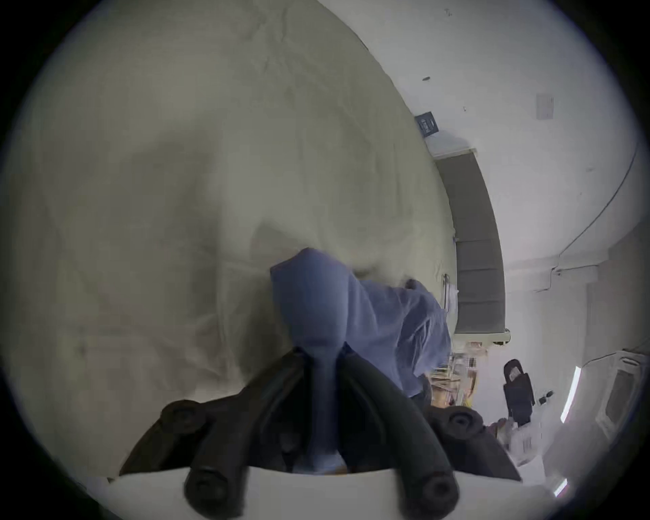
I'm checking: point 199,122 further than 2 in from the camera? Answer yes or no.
yes
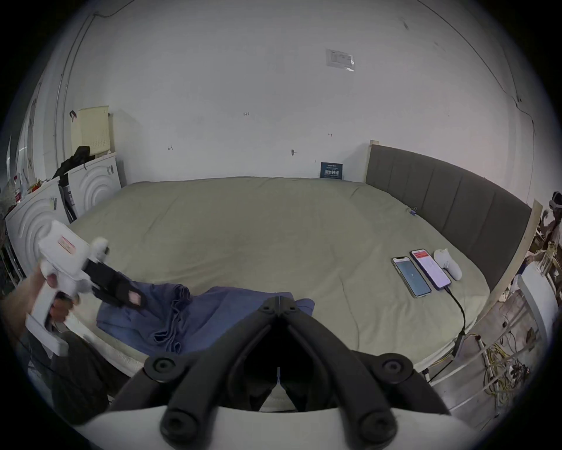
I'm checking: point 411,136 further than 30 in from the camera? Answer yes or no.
yes
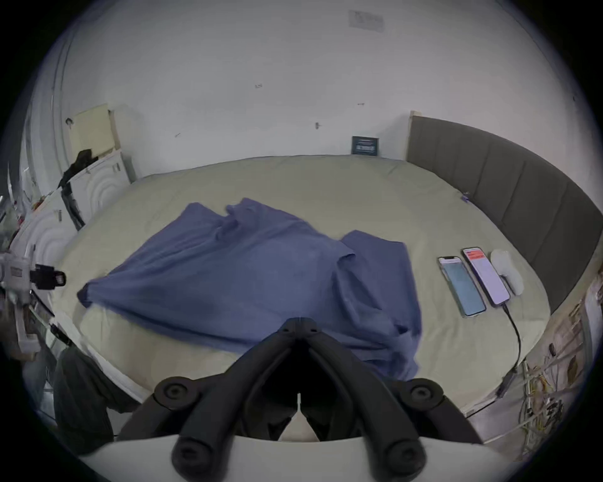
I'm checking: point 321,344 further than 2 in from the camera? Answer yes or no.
yes
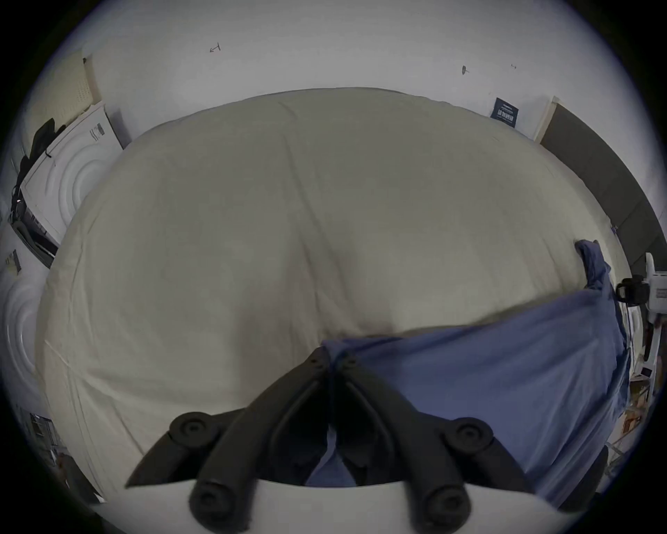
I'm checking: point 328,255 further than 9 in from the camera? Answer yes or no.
no
